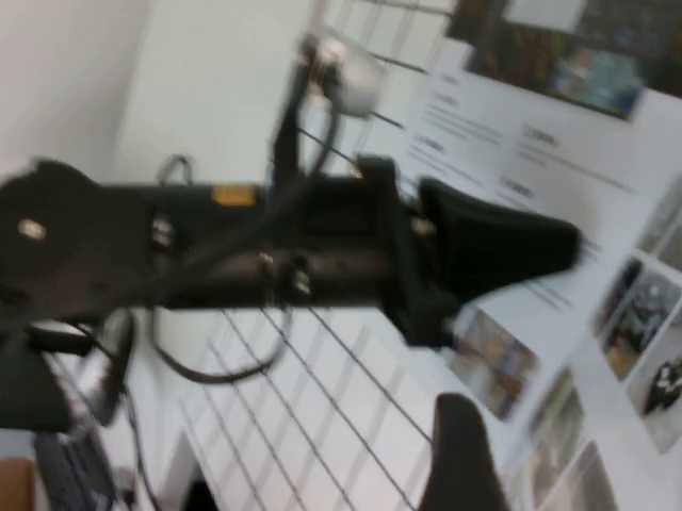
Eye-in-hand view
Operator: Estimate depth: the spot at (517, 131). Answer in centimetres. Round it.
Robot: 35
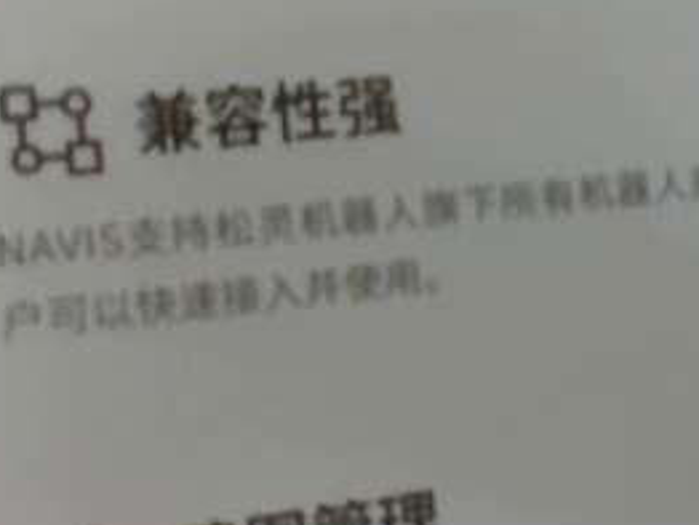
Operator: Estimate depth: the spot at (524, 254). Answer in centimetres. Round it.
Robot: 11
